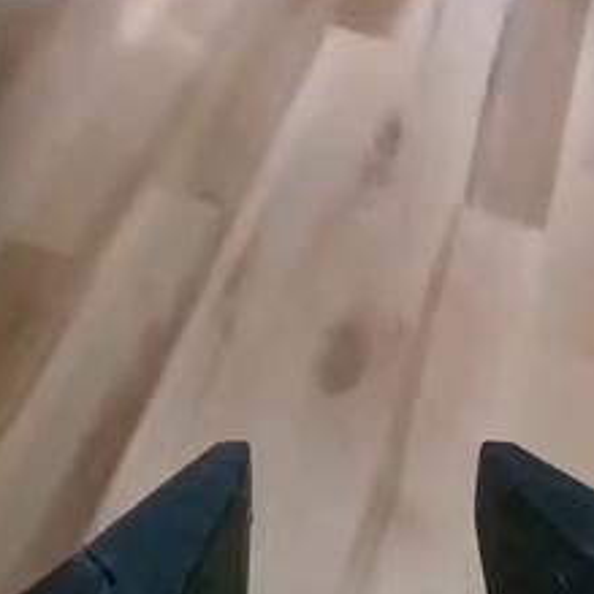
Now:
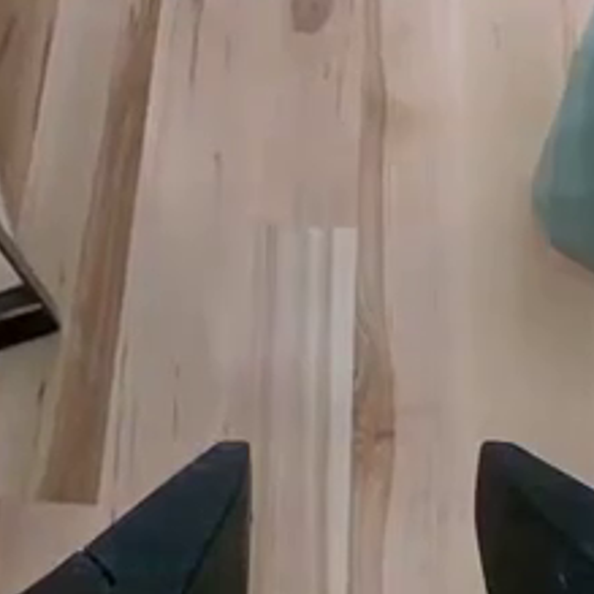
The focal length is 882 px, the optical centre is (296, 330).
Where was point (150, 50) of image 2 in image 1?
[159, 370]
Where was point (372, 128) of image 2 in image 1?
[373, 525]
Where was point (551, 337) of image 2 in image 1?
out of view
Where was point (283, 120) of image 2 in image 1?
[276, 488]
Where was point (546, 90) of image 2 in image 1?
hidden
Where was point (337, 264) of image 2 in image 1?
out of view
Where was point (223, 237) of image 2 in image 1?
out of view
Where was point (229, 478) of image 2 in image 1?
on the gripper
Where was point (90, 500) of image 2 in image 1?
out of view
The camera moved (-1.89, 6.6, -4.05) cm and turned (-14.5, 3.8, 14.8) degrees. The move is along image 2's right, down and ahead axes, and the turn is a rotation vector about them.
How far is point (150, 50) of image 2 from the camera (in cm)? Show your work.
Same point in image 1: (159, 370)
Lens distortion: small
With the camera's turn undone = (159, 370) rotated by (14.5, -3.8, -14.8) degrees = (82, 189)
Disparity in y = 189 − 50 = 139 px
Pixels from centre = 189 − 330 = -141 px
Depth = (focal length × move down − pixels from centre × move ahead) / disparity = (882 × 6.6 − (-141) × (-4.05)) / 139 = (5821.2 − 571.05) / 139 = 5250.15 / 139 = 37.8 cm
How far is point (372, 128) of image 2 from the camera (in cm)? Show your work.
Same point in image 1: (373, 525)
Lens distortion: small
With the camera's turn undone = (373, 525) rotated by (14.5, -3.8, -14.8) degrees = (331, 283)
Disparity in y = 283 − 128 = 155 px
Pixels from centre = 283 − 330 = -47 px
Depth = (focal length × move down − pixels from centre × move ahead) / disparity = (882 × 6.6 − (-47) × (-4.05)) / 155 = (5821.2 − 190.35) / 155 = 5630.85 / 155 = 36.3 cm
